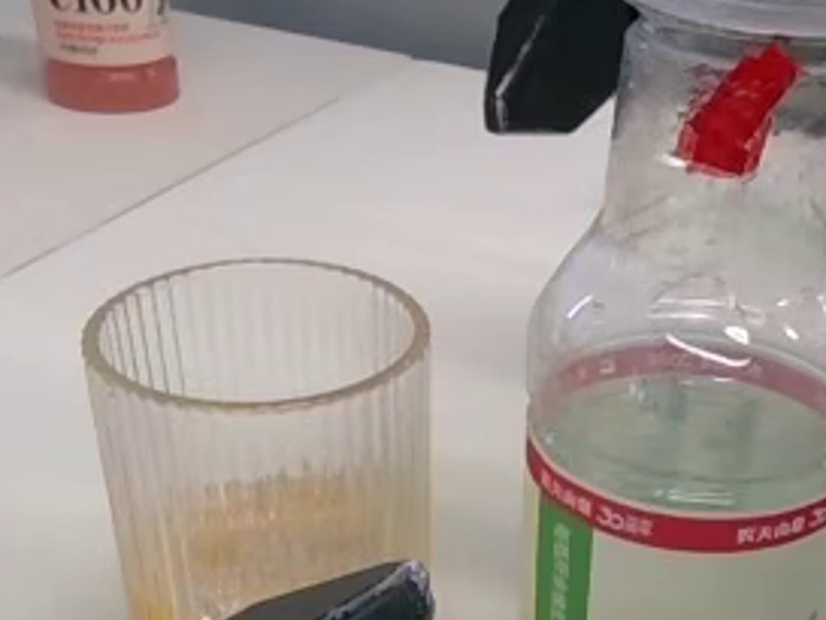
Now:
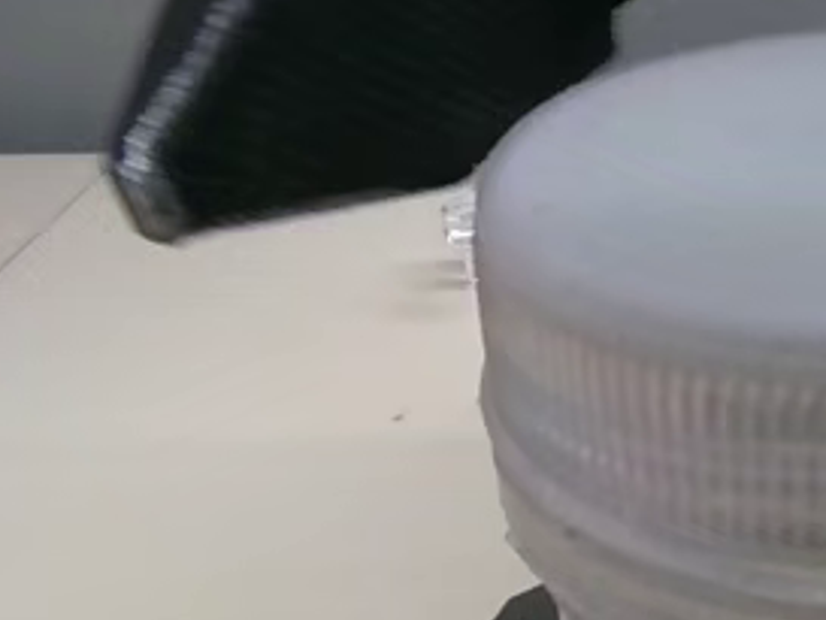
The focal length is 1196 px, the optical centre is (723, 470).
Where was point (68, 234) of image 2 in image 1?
[361, 102]
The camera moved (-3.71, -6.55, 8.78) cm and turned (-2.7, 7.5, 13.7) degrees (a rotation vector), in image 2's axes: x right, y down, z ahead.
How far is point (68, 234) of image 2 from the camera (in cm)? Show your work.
Match in image 1: (361, 102)
Lens distortion: too large to triangulate
Depth by eye ≈ 50.8 cm
